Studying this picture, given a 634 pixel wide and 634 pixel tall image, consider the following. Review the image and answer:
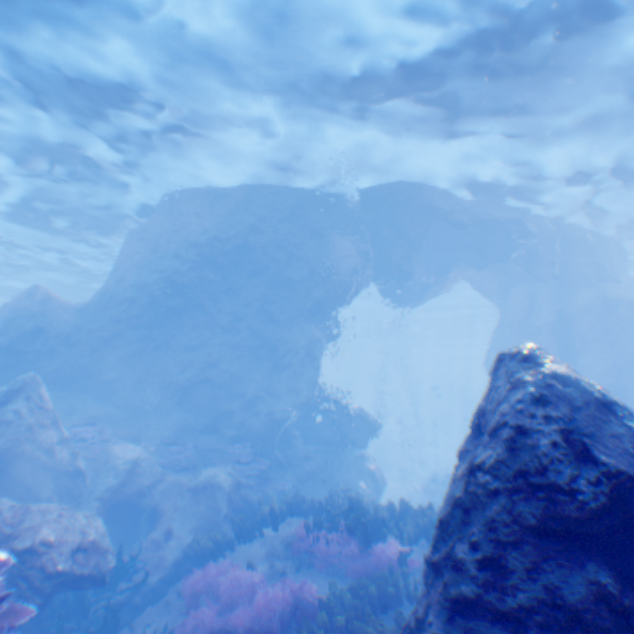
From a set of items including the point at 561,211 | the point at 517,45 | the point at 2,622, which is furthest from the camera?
the point at 561,211

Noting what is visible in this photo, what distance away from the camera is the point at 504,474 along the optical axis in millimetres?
4652

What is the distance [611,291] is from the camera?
25653mm

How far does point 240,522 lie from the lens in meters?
14.1

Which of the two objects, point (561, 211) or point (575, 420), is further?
point (561, 211)

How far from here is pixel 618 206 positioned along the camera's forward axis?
24153 millimetres

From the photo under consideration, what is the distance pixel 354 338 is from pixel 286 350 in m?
43.8

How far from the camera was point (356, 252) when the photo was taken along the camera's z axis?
72.7 ft

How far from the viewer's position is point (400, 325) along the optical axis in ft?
183

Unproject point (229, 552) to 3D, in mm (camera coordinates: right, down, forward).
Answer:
(-2052, 5193, 13867)

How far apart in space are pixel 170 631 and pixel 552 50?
1506 centimetres

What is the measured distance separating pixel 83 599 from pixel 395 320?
1685 inches

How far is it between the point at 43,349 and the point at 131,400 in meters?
3.45

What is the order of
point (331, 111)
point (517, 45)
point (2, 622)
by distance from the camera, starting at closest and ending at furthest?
1. point (2, 622)
2. point (517, 45)
3. point (331, 111)

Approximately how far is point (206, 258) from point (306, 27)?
33.6ft

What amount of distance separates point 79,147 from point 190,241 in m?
5.02

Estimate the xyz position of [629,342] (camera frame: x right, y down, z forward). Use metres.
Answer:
(12.92, 0.76, 25.22)

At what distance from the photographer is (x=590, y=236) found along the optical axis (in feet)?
87.9

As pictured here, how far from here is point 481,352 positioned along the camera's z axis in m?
77.1

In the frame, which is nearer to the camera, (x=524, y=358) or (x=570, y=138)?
(x=524, y=358)

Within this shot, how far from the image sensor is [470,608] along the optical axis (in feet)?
15.5

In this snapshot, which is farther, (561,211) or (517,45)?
(561,211)

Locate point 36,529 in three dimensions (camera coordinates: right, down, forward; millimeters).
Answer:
(-4991, 3651, 10480)
